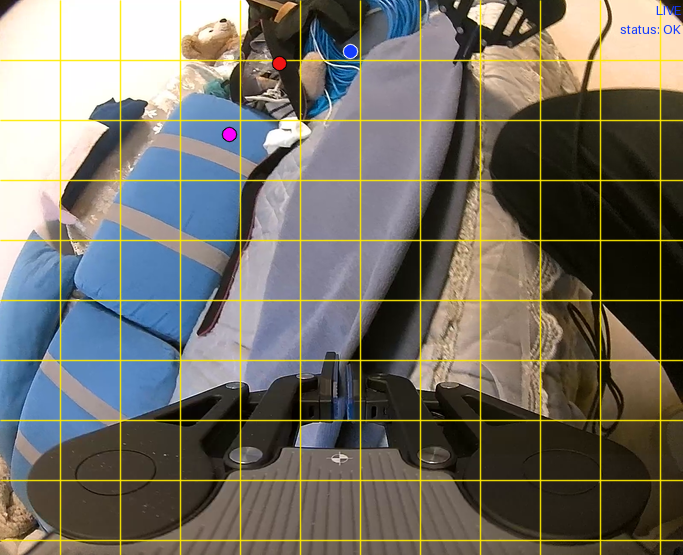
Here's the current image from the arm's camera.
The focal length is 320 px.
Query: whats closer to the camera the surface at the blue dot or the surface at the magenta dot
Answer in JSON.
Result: {"estimate": "surface at the blue dot"}
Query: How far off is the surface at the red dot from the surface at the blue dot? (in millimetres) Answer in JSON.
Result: {"estimate_mm": 180}
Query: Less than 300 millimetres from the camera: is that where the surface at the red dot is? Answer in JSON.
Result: {"estimate": false}
